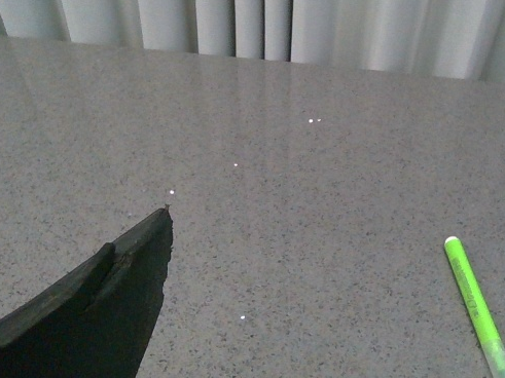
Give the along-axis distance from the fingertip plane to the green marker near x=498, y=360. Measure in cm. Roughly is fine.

Something like 9cm.

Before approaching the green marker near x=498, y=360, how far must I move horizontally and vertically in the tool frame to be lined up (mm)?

Go 130mm right and 208mm down.

